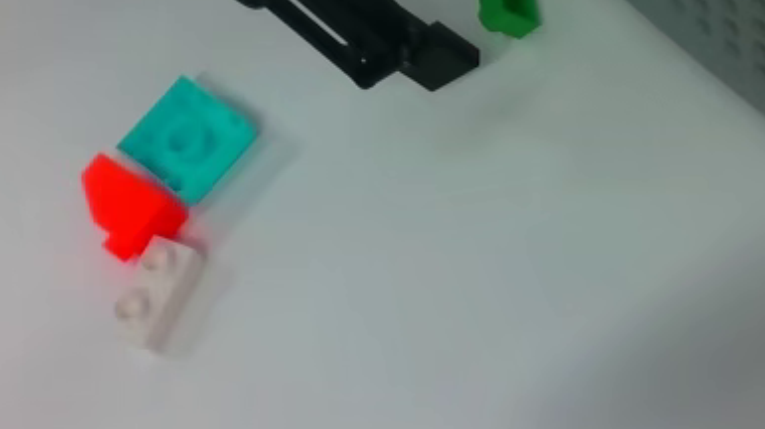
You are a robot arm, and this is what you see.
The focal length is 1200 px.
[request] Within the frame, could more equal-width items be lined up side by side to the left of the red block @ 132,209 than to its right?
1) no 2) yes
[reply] 1
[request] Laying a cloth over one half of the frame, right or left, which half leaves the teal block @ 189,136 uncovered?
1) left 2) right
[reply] 2
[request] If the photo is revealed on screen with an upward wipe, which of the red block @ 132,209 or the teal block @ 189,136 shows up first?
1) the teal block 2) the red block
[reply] 2
